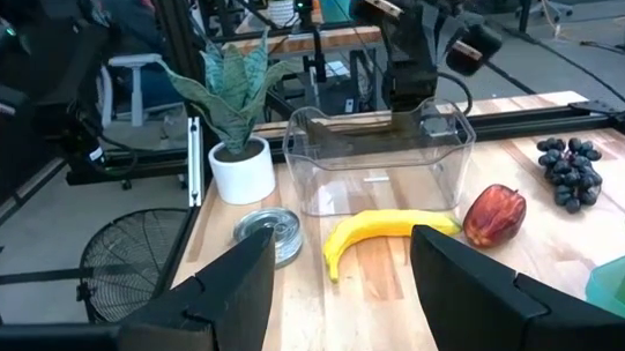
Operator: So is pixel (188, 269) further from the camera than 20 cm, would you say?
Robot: Yes
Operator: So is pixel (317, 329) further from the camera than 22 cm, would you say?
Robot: Yes
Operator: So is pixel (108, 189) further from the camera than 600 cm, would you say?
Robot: No
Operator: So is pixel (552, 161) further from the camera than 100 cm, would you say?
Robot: No
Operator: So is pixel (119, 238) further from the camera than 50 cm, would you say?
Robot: Yes
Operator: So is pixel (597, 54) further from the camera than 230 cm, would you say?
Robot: Yes
